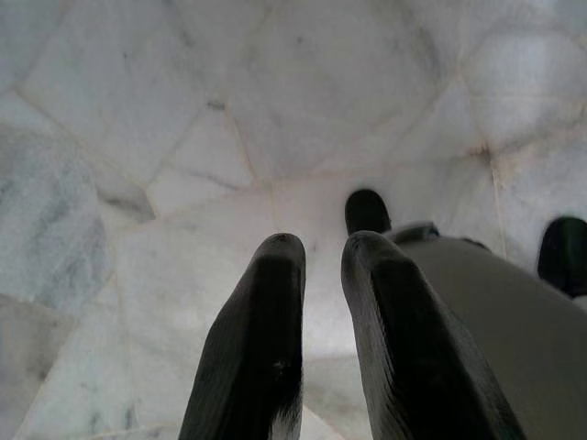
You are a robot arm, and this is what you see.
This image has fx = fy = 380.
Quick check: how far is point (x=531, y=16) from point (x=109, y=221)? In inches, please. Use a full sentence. A straight line from point (x=531, y=16) to point (x=109, y=221) would be 32.9 inches long.
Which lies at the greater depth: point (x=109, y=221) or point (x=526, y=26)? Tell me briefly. For point (x=109, y=221) versus point (x=526, y=26), the deeper object is point (x=109, y=221).
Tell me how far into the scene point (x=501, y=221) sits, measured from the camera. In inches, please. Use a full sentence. As far as I can tell, point (x=501, y=221) is 24.6 inches from the camera.
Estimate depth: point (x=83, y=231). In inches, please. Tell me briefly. Point (x=83, y=231) appears at a camera distance of 28.3 inches.
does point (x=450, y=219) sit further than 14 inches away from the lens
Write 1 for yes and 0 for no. 1
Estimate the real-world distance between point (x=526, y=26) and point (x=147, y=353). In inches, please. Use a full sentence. Measured in 3D, the distance from point (x=526, y=26) to point (x=147, y=353) is 35.5 inches.
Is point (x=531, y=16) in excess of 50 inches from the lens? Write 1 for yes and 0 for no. 0
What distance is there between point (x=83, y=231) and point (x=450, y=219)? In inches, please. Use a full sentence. The segment joining point (x=83, y=231) and point (x=450, y=219) has a length of 27.1 inches.
